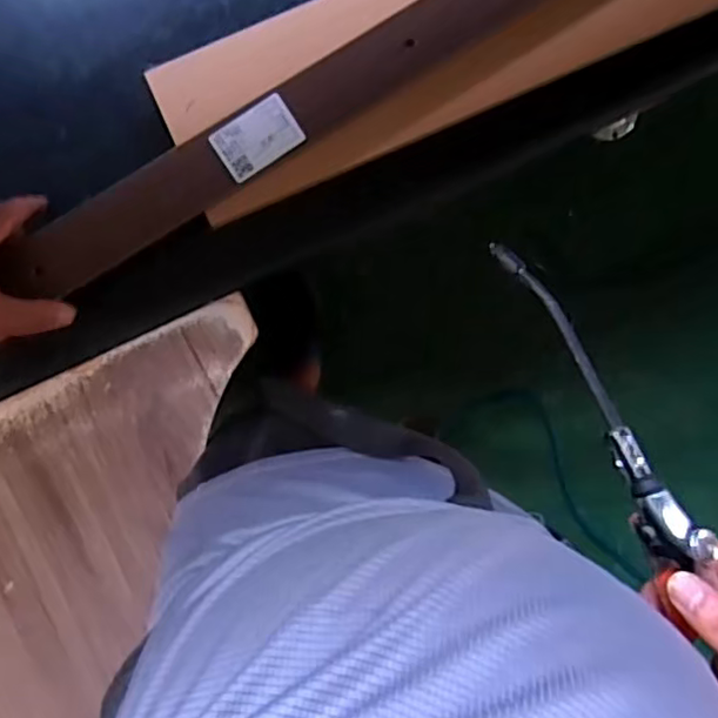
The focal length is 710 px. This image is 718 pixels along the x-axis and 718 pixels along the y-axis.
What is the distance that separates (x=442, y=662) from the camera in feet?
0.975

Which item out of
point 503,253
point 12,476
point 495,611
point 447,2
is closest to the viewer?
point 495,611

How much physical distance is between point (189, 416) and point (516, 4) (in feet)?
1.329

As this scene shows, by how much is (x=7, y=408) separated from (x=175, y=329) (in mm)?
150

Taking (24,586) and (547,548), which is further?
(24,586)

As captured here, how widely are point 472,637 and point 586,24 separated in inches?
17.75

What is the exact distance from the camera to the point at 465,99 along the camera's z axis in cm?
54.1

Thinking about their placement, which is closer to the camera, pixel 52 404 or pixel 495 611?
pixel 495 611

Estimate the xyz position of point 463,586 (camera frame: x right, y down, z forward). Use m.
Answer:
(0.044, 0.098, 0.329)

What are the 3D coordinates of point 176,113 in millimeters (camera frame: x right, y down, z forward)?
(-136, -184, 503)

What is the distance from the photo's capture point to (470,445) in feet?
4.796

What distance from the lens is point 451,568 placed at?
33.9cm

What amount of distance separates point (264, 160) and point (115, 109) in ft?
0.432

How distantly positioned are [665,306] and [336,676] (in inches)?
76.33

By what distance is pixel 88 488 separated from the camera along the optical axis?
1.863 ft

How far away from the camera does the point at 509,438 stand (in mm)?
1413

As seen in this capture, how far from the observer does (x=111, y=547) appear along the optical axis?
0.580 m

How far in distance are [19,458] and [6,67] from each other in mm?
311

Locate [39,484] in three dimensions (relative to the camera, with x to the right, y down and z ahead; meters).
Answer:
(-0.260, 0.101, 0.560)

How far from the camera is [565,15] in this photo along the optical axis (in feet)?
1.744

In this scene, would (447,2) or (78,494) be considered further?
(78,494)

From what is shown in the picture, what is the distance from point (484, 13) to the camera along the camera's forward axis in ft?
1.690

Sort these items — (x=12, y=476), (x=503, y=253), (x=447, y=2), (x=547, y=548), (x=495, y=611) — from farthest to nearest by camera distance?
(x=12, y=476) → (x=447, y=2) → (x=503, y=253) → (x=547, y=548) → (x=495, y=611)
